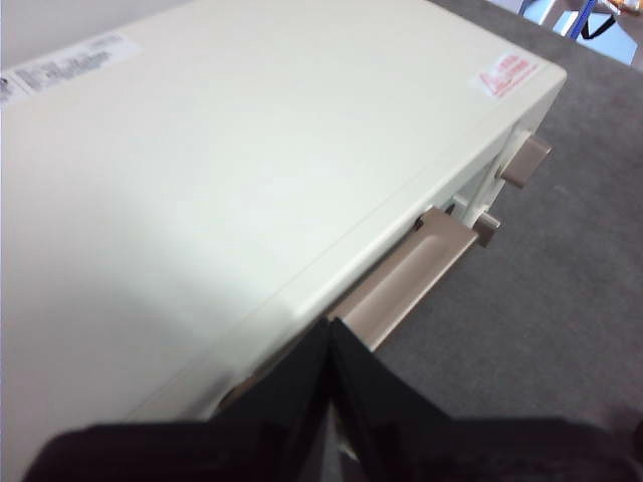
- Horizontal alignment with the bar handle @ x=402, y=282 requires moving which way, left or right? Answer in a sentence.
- The lateral correction needed for the bar handle @ x=402, y=282 is to the right.
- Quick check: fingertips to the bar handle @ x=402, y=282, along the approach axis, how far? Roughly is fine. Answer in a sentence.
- Projected onto the approach axis, the distance from the fingertips to the bar handle @ x=402, y=282 comes to 7 cm.
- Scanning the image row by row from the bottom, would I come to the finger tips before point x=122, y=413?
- No.
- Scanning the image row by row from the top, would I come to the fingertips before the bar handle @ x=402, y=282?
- No.
